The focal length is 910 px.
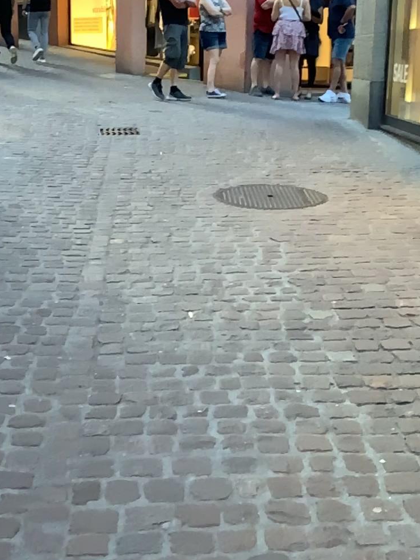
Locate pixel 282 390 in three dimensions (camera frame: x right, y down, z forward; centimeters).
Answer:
(23, 35, 295)

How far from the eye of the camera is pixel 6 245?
14.6 feet

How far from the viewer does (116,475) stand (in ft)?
7.95

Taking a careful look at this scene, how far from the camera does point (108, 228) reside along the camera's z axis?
4.80 m

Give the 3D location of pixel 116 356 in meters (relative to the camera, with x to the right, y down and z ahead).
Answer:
(-0.33, 0.27, 3.19)

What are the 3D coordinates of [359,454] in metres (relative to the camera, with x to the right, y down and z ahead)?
(0.41, 0.48, 2.55)

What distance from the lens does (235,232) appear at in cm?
472

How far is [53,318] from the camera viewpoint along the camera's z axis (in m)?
3.52

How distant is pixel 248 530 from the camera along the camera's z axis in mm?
2179

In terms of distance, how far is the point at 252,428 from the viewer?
8.85ft

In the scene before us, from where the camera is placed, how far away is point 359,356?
320 centimetres

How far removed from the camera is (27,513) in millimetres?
2234
